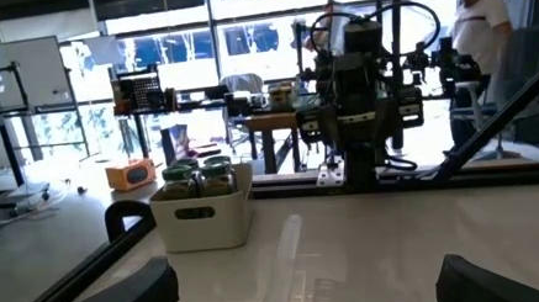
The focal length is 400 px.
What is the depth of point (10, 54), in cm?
329.7
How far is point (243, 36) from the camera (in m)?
3.769
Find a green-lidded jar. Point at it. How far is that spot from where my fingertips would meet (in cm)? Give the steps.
Where the fingertips would meet: pixel (307, 278), depth: about 11.0 cm
Green-lidded jar: pixel (218, 181), depth: about 67.0 cm
Forward = object depth - fingertip depth = 67.0 - 11.0 = 56.0 cm
Right of the fingertips: about -9.6 cm
Down from the fingertips: about -6.4 cm
Straight-line distance = sqrt(forward^2 + right^2 + down^2) = sqrt(56.0^2 + (-9.6)^2 + (-6.4)^2) = 57.2 cm
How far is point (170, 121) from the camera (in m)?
3.319
